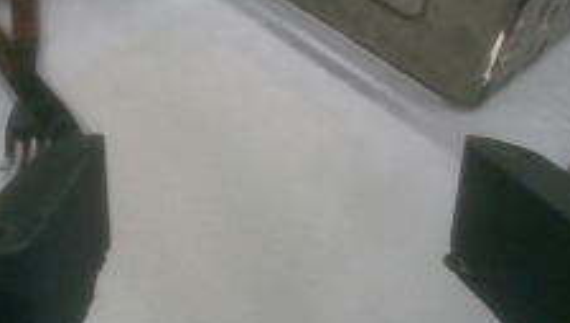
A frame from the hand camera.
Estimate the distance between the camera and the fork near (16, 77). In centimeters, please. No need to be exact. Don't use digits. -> twenty-six centimetres
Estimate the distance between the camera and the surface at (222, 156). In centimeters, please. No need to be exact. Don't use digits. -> twenty-three centimetres
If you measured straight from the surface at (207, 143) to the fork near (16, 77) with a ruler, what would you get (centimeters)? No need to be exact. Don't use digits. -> ten centimetres
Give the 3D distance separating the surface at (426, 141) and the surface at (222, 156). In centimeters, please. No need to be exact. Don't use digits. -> nine centimetres
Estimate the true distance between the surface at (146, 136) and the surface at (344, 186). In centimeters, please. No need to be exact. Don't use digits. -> nine centimetres
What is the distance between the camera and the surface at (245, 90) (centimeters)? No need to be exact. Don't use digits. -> twenty-six centimetres
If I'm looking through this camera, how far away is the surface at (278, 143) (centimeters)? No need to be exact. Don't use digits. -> twenty-four centimetres
